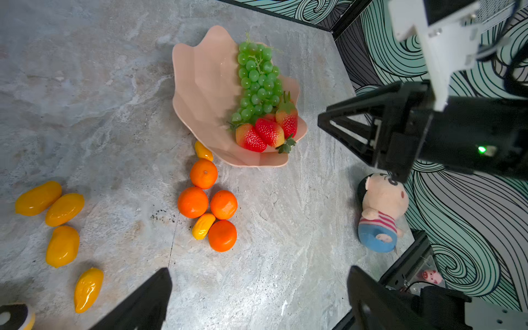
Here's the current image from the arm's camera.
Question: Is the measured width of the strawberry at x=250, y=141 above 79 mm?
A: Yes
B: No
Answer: B

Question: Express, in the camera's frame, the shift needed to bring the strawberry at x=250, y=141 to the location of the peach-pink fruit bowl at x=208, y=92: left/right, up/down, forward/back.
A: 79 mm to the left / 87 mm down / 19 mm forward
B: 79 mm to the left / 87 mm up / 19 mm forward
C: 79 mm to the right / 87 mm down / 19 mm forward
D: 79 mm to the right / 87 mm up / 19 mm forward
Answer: B

